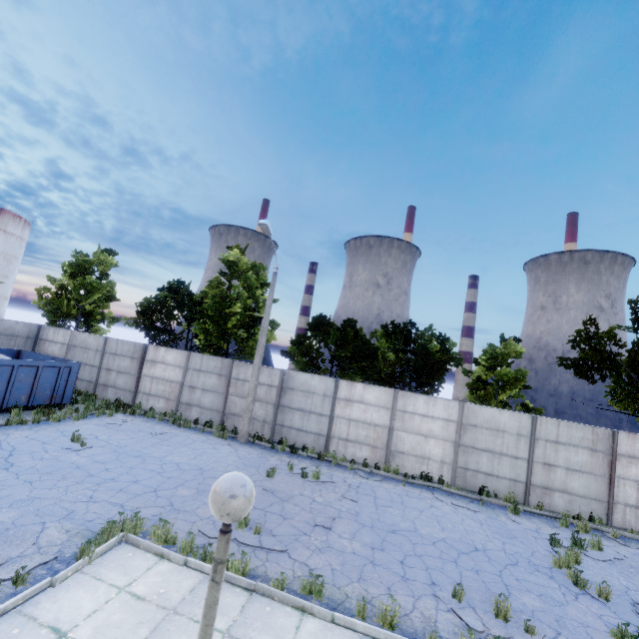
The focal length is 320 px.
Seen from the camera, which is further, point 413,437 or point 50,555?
point 413,437

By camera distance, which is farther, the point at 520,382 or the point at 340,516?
the point at 520,382

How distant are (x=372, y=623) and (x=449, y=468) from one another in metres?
9.91

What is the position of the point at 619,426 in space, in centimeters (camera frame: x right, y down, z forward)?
(6403, 2291, 6819)

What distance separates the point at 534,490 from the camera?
526 inches

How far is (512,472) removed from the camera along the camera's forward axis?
1362cm

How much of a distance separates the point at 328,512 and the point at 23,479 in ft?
27.6

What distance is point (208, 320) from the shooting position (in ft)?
57.9

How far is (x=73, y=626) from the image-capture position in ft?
15.3

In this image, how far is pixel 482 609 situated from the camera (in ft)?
21.5

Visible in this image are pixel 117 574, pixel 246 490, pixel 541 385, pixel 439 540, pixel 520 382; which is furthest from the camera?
pixel 541 385

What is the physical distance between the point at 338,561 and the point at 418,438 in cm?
849

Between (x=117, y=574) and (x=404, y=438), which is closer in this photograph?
(x=117, y=574)

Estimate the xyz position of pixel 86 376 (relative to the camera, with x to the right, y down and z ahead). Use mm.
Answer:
(-14263, 3512, 19547)

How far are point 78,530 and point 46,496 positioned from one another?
193 centimetres

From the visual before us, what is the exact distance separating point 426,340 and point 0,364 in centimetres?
2072

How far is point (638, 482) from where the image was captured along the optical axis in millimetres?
12641

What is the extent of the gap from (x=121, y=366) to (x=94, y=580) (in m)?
15.7

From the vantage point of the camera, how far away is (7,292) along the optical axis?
44844mm

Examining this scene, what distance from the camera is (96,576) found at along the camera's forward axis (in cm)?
567

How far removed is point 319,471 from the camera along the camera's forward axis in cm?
1198

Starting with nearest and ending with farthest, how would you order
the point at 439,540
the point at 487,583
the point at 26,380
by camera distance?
1. the point at 487,583
2. the point at 439,540
3. the point at 26,380

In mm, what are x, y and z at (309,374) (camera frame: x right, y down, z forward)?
(-539, 2851, 16438)
